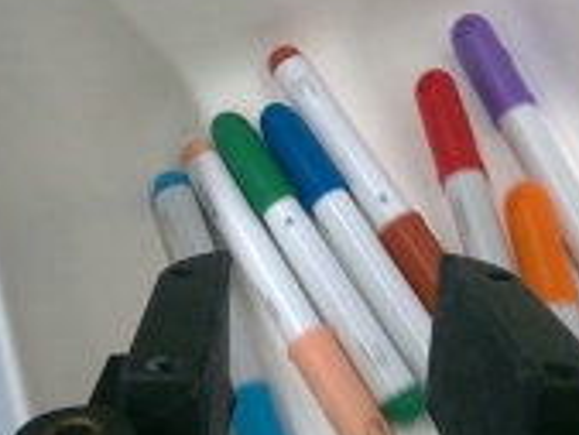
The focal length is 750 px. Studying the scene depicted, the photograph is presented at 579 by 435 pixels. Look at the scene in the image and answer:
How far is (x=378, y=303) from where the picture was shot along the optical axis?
25.2 cm

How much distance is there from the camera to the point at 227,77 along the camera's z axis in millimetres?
301

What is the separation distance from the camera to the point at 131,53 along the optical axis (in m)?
0.274

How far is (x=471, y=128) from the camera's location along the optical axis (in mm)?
288

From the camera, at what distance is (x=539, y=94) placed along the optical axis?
288mm

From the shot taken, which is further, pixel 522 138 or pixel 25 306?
pixel 522 138

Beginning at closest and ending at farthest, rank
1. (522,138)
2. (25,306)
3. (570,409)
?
(570,409)
(25,306)
(522,138)

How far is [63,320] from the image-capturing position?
0.484ft

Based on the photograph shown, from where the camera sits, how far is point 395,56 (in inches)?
11.82

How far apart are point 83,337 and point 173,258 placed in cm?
10.9

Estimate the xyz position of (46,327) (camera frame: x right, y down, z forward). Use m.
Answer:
(-0.047, 0.021, 0.140)

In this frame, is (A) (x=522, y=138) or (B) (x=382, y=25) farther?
(B) (x=382, y=25)

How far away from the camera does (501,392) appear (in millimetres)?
80

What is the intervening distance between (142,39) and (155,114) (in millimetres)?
29

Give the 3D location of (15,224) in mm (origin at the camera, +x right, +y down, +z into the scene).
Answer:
(-54, 1, 146)

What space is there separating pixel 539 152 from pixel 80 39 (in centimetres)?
16.4

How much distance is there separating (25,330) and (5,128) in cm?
5.3

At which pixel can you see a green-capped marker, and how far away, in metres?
(313,258), 0.258 metres
